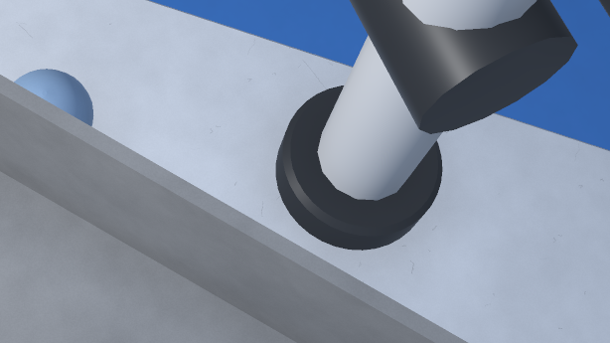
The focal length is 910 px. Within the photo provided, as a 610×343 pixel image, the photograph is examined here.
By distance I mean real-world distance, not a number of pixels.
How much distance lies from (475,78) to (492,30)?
0.020 m

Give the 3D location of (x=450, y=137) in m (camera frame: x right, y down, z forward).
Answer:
(0.096, -0.022, 0.603)

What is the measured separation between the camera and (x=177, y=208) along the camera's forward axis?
1.447 feet

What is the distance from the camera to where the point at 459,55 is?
0.359m

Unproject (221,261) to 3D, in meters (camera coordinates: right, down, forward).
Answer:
(-0.043, 0.047, 0.476)

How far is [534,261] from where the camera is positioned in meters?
0.580

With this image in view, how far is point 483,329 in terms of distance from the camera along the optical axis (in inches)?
21.89

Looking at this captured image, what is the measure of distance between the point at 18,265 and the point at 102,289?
0.049 metres

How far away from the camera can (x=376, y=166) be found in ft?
1.611

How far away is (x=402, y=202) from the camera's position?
0.540 meters

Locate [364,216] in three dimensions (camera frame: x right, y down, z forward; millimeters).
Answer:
(34, 26, 532)

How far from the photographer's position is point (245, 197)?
0.561 m

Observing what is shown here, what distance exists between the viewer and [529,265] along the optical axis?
22.75 inches

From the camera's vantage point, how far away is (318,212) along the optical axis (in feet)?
1.737
